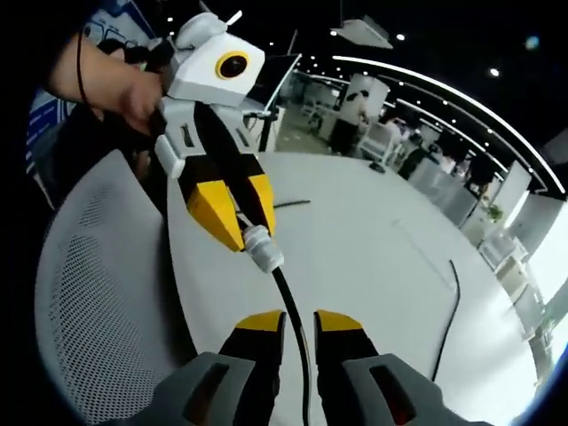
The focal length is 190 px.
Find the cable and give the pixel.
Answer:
[303, 351]

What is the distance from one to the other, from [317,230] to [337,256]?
75 mm

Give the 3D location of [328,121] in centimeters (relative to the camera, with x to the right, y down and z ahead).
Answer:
(82.6, -223.3, 375.6)

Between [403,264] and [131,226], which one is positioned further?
[403,264]

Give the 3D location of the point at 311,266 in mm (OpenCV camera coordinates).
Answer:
(35, 82, 325)

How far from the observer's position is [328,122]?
3.77 m

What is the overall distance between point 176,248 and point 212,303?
0.11 metres

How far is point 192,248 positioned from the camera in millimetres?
279

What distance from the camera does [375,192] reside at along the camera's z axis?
68.3cm

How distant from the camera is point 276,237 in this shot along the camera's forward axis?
0.35 meters

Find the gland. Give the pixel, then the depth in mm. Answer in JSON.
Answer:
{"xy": [264, 250], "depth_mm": 111}

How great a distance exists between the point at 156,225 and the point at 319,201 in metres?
0.40

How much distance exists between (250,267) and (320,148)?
3.57 m

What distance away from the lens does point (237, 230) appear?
10.9cm

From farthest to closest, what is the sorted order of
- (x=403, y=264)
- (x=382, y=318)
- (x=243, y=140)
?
1. (x=403, y=264)
2. (x=382, y=318)
3. (x=243, y=140)

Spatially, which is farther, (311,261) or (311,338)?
(311,261)

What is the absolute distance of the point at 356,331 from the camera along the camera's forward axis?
0.242ft

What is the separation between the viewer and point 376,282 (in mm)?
333

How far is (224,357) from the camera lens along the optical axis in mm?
53
